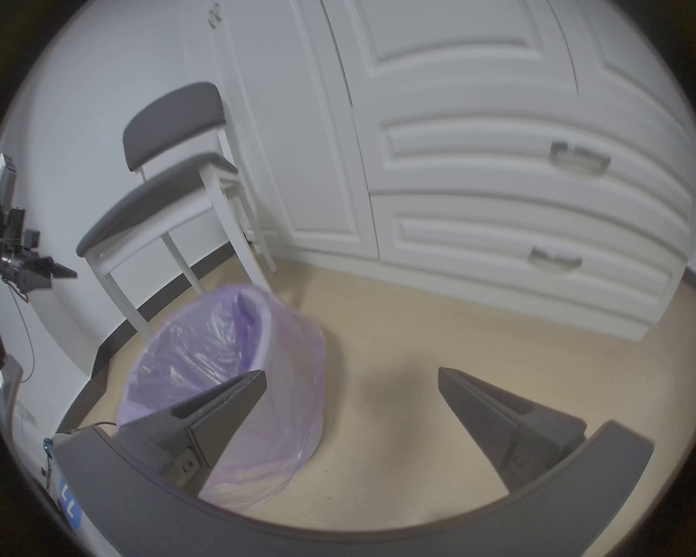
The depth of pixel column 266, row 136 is 45.1 centimetres.
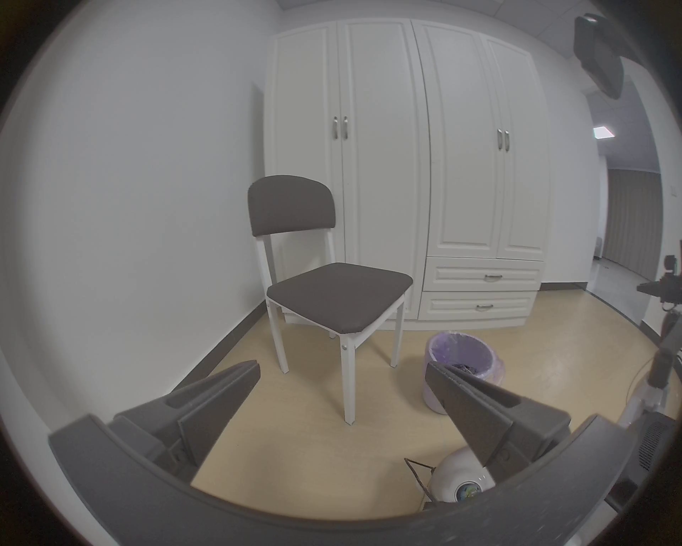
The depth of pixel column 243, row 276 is 101.9 centimetres.
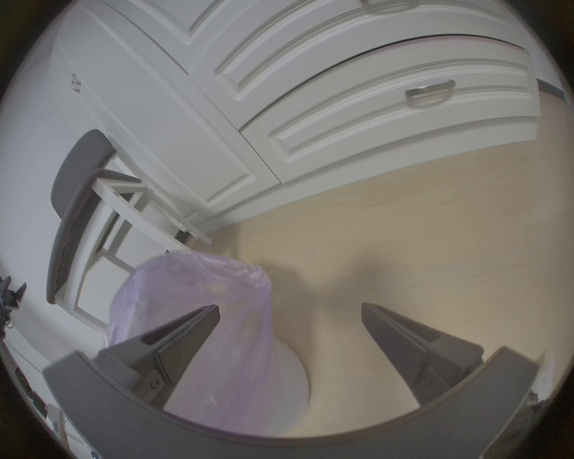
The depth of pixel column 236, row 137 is 33.8 centimetres.
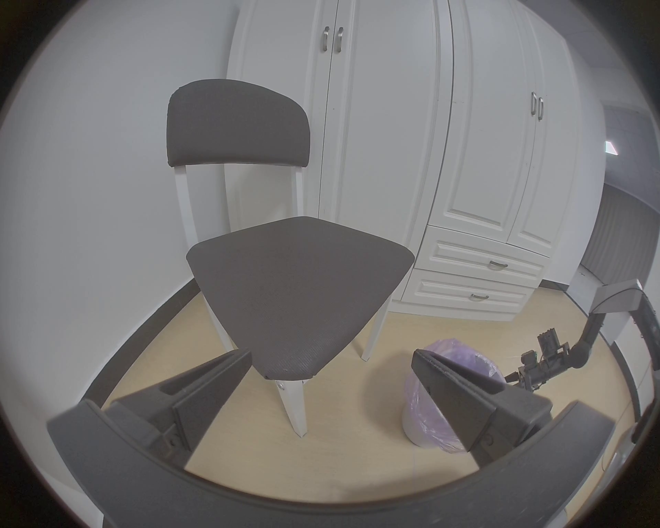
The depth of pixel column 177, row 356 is 48.9 centimetres.
